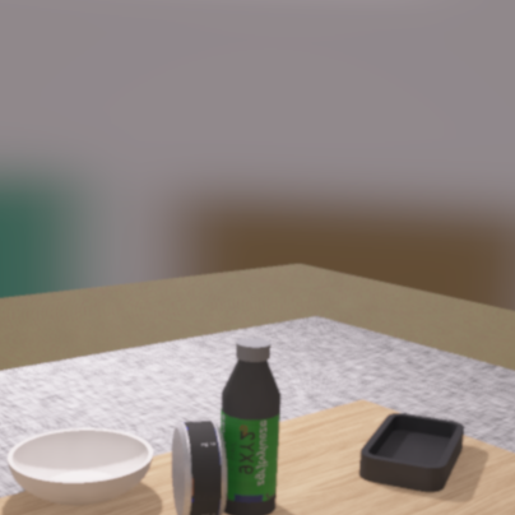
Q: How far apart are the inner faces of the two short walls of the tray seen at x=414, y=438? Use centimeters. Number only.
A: 13.1
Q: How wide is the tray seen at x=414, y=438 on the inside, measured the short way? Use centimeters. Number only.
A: 6.9
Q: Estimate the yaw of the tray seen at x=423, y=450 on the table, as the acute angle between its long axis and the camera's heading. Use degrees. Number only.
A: 21
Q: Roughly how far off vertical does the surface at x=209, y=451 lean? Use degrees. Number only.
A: 44
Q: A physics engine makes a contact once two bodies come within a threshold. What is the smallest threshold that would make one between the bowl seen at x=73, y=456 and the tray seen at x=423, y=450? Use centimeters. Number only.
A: 20.4
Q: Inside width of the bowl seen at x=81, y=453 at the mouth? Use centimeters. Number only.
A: 12.1
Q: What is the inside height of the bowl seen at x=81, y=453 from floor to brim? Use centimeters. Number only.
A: 3.2
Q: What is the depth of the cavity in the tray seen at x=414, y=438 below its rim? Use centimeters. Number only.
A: 1.8
